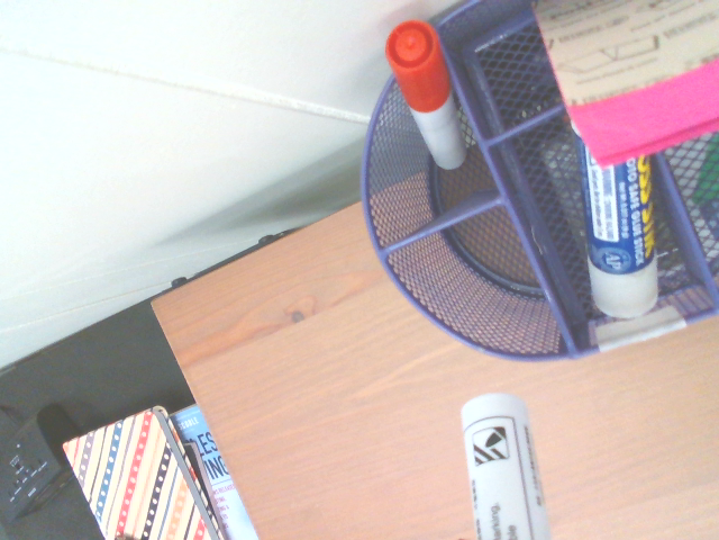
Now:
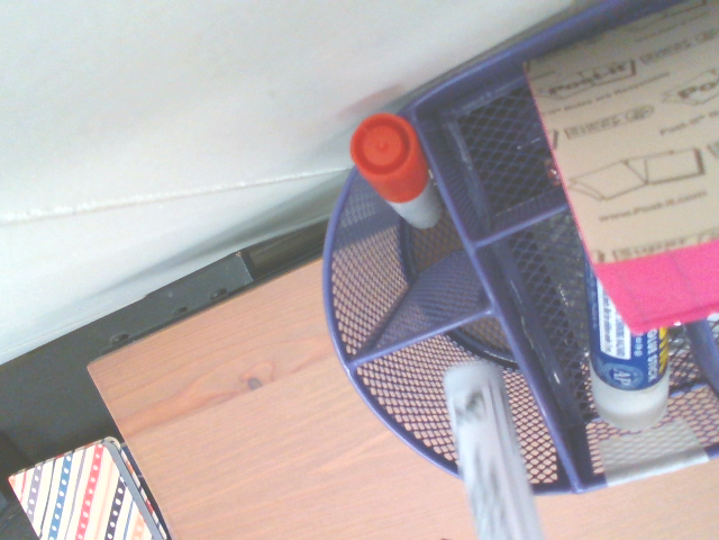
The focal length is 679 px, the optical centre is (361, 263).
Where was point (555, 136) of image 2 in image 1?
[551, 42]
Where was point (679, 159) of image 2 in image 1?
[641, 43]
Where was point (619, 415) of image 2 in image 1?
[613, 302]
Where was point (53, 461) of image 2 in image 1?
[104, 429]
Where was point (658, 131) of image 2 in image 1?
[629, 29]
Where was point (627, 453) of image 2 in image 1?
[617, 329]
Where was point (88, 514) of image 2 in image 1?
[135, 480]
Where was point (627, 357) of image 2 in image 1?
[616, 239]
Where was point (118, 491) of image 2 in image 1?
[164, 456]
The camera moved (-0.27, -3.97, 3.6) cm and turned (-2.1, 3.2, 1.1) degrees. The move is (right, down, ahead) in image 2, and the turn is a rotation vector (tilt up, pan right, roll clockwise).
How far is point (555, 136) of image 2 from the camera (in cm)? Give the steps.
In image 1: (551, 42)
Lens distortion: small
With the camera's turn undone = (551, 42) rotated by (2.1, -3.2, -1.1) degrees = (508, 14)
Disparity in y = 14 - 136 = -122 px
Pixels from centre = 14 - 263 = -249 px
Depth = (focal length * move down - pixels from centre * move ahead) / disparity = (679 * (-3.97) - (-249) * 3.6) / (-122) = (-2695.63 - (-896.4)) / (-122) = -1799.23 / (-122) = 14.7 cm
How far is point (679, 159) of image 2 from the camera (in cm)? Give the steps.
In image 1: (641, 43)
Lens distortion: small
With the camera's turn undone = (641, 43) rotated by (2.1, -3.2, -1.1) degrees = (596, 15)
Disparity in y = 15 - 159 = -144 px
Pixels from centre = 15 - 263 = -248 px
Depth = (focal length * move down - pixels from centre * move ahead) / disparity = (679 * (-3.97) - (-248) * 3.6) / (-144) = (-2695.63 - (-892.8)) / (-144) = -1802.83 / (-144) = 12.5 cm
